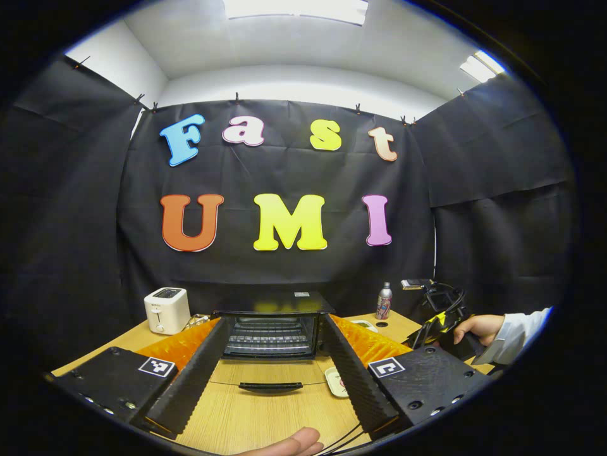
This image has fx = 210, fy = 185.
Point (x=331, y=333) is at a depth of 12.1 centimeters.
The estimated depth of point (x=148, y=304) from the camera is 45.3 centimeters.
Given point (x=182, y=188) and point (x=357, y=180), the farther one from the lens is point (x=357, y=180).
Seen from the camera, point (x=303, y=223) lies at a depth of 93.5 centimeters.
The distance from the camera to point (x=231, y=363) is 40.4 centimeters.
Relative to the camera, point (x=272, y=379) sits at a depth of 35.5 centimeters.
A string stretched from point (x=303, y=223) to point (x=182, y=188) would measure 61.0 centimeters.
